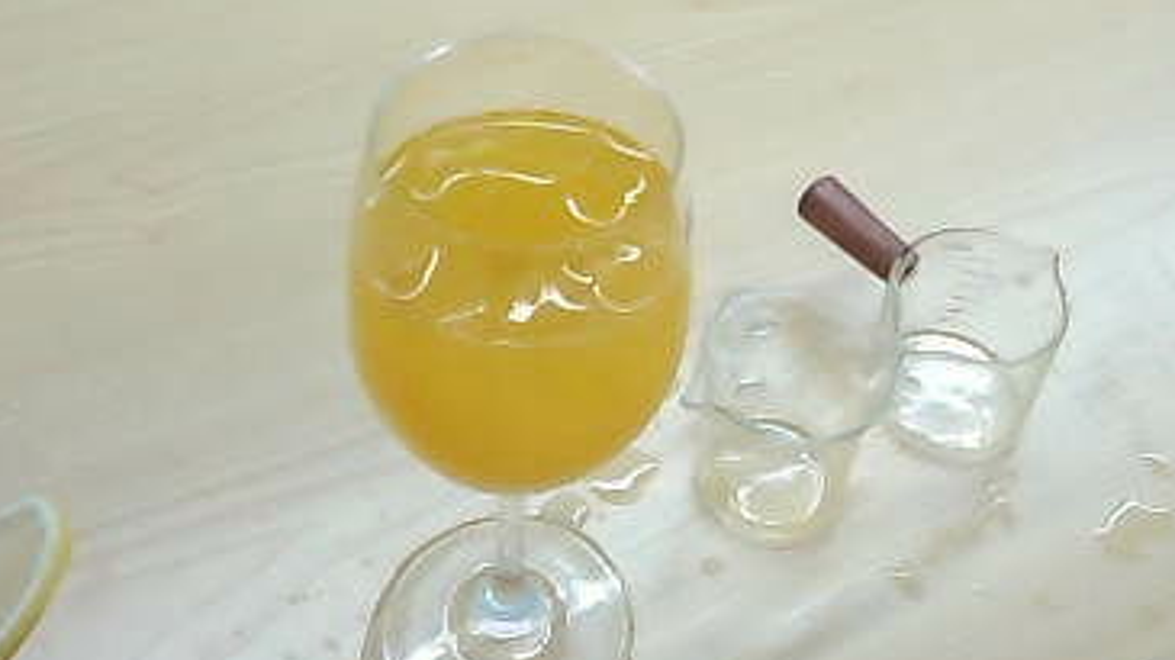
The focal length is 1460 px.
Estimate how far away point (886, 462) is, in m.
0.495
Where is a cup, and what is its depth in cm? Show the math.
Pixel: (980, 297)
Endpoints: (894, 345), (1059, 349)
Size in pixels = sqrt((1059 - 894)**2 + (349 - 345)**2) = 165 px
Actual size ~ 5.9 cm
Distance from the camera = focal length * actual size / size in pixels = 1460 * 5.9 / 165 = 52.2 cm
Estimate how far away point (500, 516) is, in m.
0.457
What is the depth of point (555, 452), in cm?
31.0
